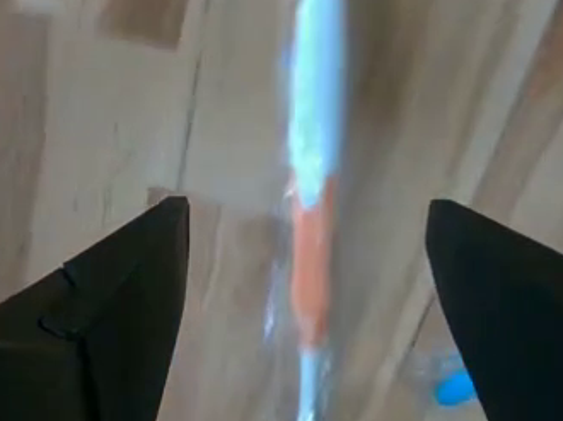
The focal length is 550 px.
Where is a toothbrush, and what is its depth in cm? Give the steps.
Position in the image: (316, 80)
Edges: (291, 175), (336, 177)
Span in pixels = √((336 − 291)² + (177 − 175)²) = 45 px
Actual span ≈ 1.2 cm
Depth = focal length × actual span ÷ span in pixels = 550 × 1.2 ÷ 45 = 14.7 cm
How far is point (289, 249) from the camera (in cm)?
16.3
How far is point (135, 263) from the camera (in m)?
0.075
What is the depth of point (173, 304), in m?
0.093
